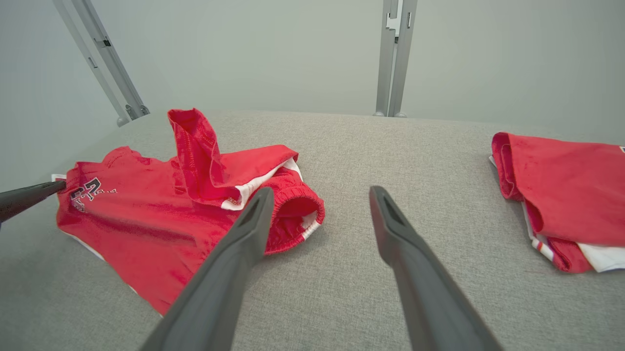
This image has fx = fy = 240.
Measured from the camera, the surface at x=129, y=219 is 25 cm away.
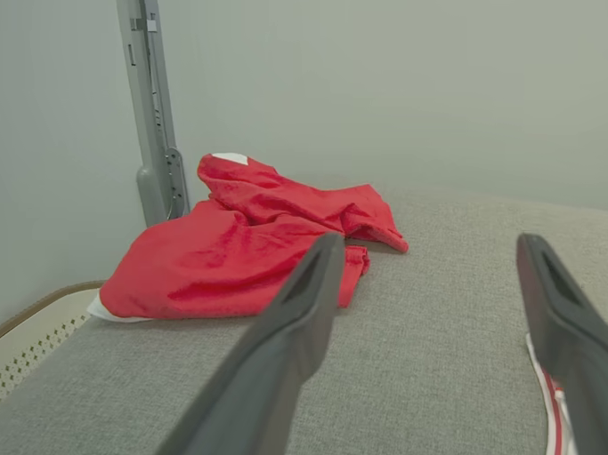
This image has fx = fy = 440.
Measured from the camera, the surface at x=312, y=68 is 84 cm away.
